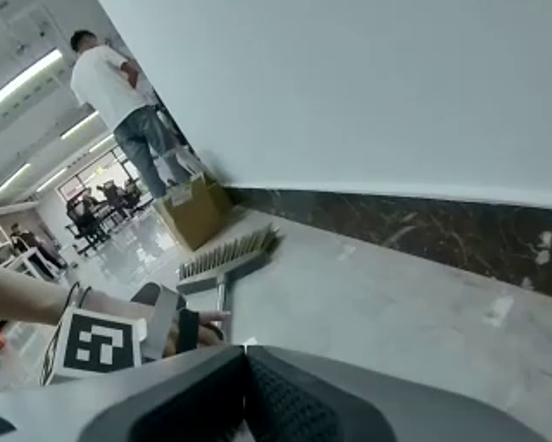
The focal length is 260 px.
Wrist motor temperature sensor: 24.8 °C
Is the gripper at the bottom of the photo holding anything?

No, nothing can be seen held in the gripper at the bottom of the photo.

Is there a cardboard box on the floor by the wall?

Yes, there is a cardboard box on the floor by the wall.

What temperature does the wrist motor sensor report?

24.8 °C

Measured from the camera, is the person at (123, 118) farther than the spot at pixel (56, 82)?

no

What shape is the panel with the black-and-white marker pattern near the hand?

Roughly square

